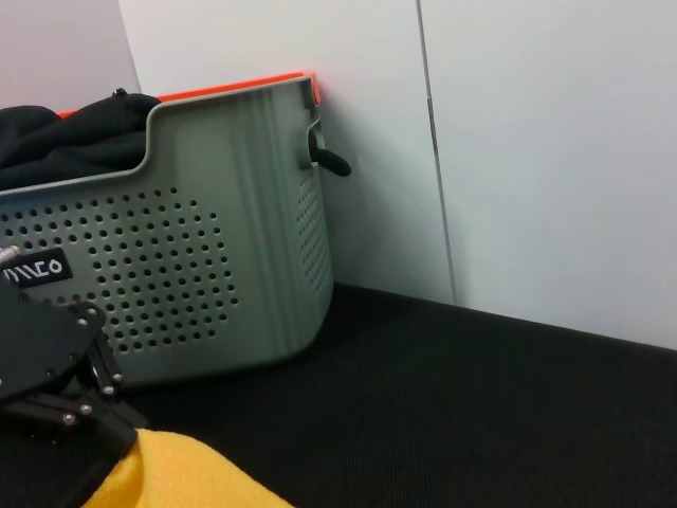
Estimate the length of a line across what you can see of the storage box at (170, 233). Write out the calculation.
True size ≈ 18.0 cm
Endpoints: (148, 117), (198, 375)
Size in pixels = √((198 - 148)² + (375 - 117)²) = 263 px
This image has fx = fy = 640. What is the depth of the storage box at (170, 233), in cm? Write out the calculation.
Distance = focal length × true size / size in pixels = 640 × 18.0 / 263 = 43.8 cm
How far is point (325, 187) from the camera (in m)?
0.59
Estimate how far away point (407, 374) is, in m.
0.42
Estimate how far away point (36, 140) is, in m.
0.42
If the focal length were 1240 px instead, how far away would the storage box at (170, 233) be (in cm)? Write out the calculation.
Distance = focal length × true size / size in pixels = 1240 × 18.0 / 263 = 84.9 cm
